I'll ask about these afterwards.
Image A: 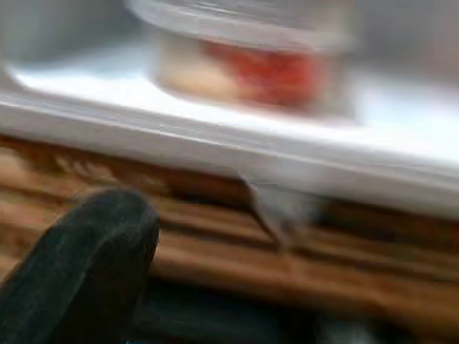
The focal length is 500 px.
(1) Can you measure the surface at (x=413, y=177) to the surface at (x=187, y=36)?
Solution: 0.168m
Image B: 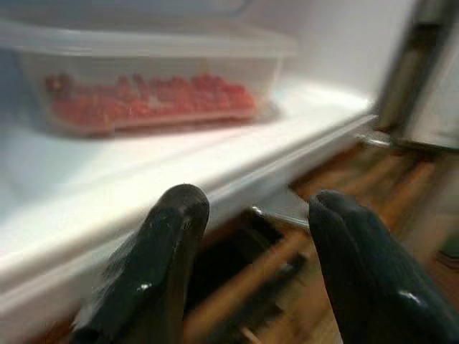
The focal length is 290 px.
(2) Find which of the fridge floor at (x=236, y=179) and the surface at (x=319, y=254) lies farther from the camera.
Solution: the fridge floor at (x=236, y=179)
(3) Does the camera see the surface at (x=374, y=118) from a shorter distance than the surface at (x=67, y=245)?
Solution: no
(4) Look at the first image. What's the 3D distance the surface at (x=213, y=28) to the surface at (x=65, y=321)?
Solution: 0.255m
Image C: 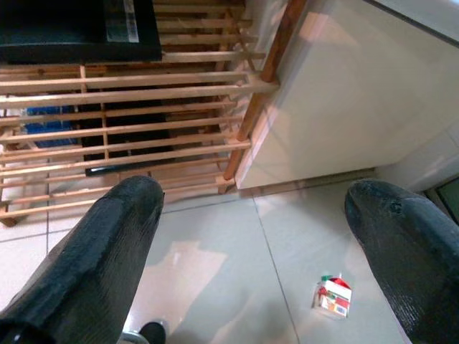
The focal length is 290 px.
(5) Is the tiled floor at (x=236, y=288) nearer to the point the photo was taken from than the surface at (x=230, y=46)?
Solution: no
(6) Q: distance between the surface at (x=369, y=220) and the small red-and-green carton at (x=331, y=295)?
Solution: 0.792m
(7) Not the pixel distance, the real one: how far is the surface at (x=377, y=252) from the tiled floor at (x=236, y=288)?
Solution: 0.719m
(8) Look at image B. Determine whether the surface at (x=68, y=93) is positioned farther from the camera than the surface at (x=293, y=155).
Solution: no
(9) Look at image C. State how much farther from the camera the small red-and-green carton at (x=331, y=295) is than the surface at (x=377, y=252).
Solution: 0.686m
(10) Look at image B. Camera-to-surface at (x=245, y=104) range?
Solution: 0.225m
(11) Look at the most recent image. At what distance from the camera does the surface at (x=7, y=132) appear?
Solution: 0.636m
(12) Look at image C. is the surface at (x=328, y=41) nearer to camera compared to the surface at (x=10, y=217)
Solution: yes
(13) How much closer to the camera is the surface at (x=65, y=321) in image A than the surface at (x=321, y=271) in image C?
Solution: 0.760m
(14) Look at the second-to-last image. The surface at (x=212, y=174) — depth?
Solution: 0.159m
